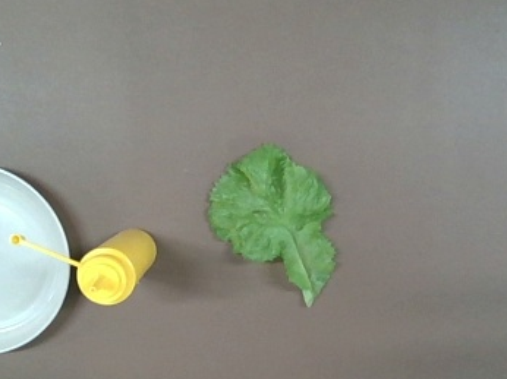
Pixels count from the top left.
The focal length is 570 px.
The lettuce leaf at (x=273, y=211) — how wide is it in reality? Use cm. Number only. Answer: 14.6
